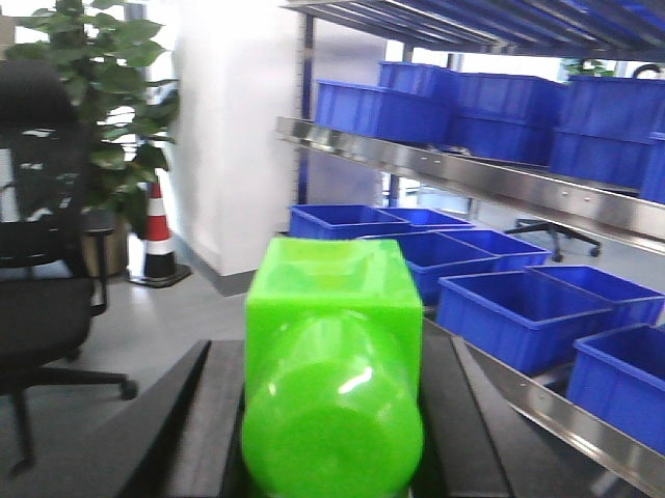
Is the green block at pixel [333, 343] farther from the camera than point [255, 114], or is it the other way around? point [255, 114]
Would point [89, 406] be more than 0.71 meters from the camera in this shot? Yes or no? yes
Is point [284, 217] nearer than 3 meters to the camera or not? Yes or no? yes
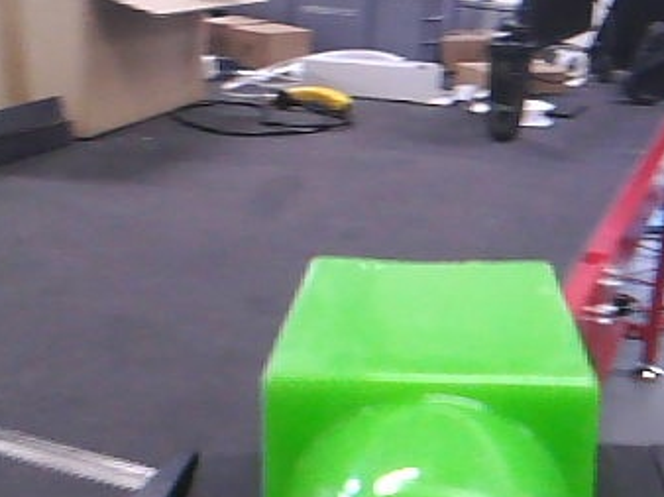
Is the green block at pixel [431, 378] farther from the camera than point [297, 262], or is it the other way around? point [297, 262]
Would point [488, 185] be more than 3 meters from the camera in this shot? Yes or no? no
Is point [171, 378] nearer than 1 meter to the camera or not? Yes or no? yes
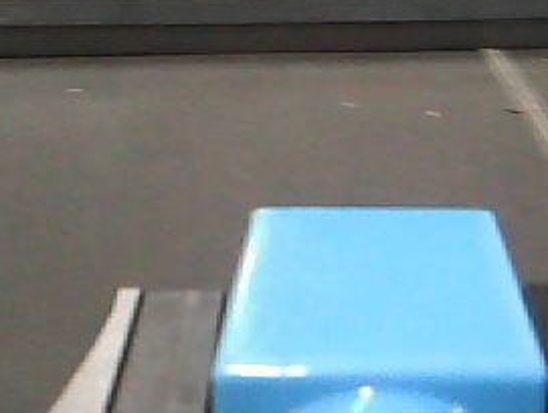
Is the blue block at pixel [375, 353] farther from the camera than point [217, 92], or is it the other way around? point [217, 92]
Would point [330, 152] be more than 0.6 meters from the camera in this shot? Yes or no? yes
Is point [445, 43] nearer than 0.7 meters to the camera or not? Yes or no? no
